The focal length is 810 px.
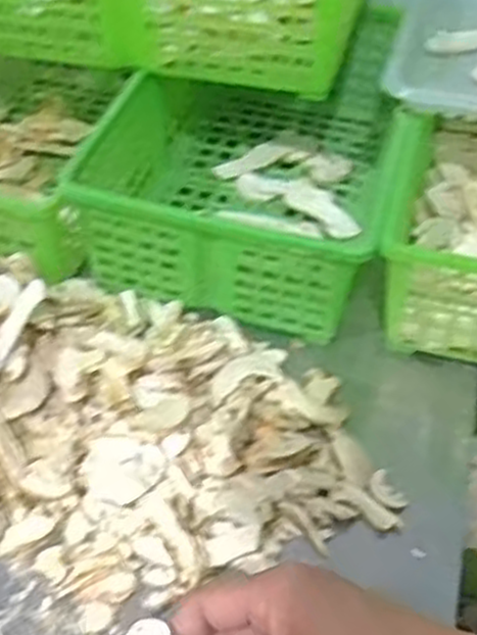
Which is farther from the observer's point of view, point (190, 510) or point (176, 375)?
point (176, 375)

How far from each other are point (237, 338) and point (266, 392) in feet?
0.156

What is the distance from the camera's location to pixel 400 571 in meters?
0.468

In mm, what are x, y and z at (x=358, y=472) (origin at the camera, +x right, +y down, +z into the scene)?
(74, 96, 507)

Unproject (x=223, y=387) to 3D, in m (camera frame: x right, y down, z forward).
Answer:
(-0.010, 0.047, 0.544)

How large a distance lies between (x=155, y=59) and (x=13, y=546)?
0.376m

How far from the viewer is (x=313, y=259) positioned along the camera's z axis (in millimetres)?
524

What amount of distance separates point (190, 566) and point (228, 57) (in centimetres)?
37.1

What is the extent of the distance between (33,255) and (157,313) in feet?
0.324

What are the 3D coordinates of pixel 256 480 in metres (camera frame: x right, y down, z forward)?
(0.011, 0.099, 0.492)

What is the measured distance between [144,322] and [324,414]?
0.145 m

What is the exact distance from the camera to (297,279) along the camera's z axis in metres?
0.544

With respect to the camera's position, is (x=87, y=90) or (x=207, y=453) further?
(x=87, y=90)

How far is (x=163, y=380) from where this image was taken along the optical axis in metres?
0.541

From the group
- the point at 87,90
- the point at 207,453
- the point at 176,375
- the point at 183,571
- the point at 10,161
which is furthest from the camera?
the point at 87,90

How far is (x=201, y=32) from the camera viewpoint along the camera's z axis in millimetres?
601

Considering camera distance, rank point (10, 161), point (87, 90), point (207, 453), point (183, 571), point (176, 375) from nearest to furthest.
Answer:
1. point (183, 571)
2. point (207, 453)
3. point (176, 375)
4. point (10, 161)
5. point (87, 90)

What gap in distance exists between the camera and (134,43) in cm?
61.9

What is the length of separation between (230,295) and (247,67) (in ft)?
0.581

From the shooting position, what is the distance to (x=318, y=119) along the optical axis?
2.621 ft

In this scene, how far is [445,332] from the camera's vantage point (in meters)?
0.557

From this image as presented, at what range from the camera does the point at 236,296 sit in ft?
1.880

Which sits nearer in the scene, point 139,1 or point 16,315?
point 16,315
